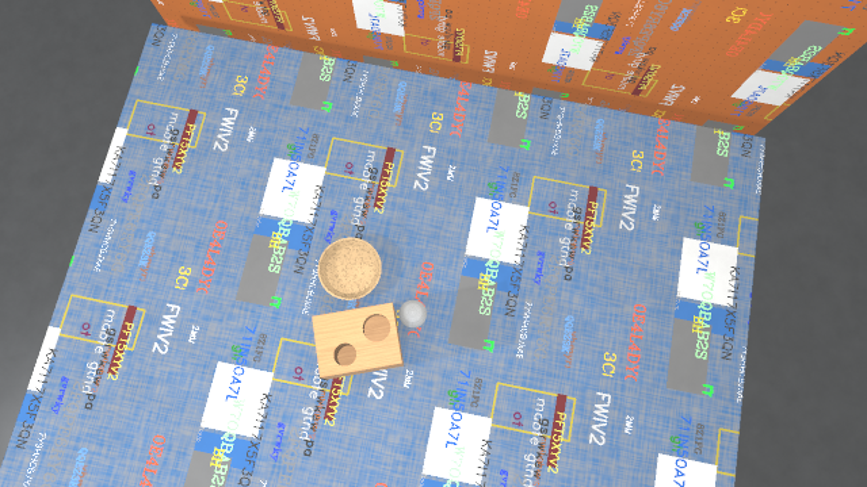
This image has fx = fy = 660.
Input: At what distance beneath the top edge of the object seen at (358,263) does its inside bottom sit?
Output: Around 1.2 centimeters.
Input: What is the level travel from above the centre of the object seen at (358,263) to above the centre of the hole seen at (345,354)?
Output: Around 13.8 centimeters.
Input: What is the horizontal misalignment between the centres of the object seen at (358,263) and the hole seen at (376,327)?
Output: Around 11.1 centimeters.
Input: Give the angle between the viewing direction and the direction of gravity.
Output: Around 14 deg.
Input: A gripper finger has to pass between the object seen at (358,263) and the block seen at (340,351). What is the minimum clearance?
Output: Around 2.3 centimeters.
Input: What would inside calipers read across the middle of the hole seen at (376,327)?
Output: Around 4.1 centimeters.
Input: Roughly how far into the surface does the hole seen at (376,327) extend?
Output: Around 2.1 centimeters.
